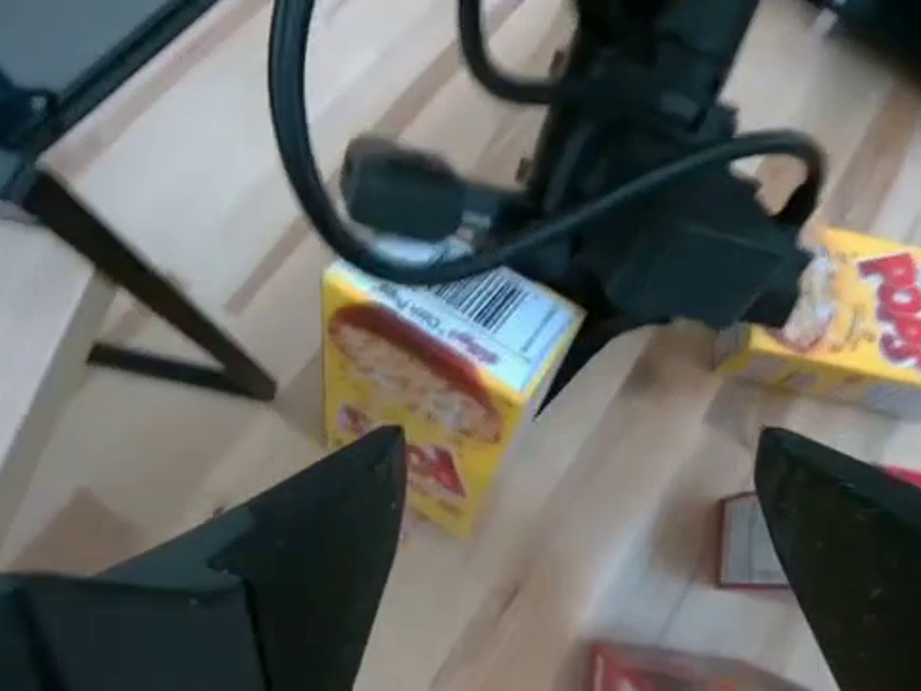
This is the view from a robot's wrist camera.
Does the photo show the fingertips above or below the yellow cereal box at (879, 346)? below
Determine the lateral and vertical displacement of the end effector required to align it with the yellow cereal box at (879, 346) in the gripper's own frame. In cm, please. right 15.3, then down 4.4
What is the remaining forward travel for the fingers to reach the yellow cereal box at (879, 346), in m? 0.173
